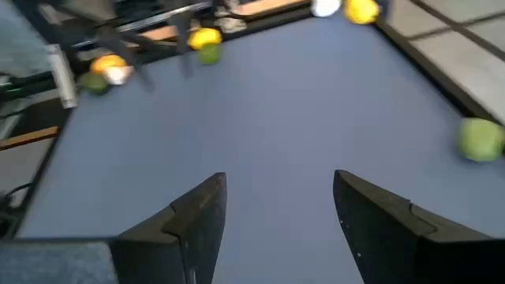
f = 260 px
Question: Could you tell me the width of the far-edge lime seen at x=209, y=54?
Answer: 5.2 cm

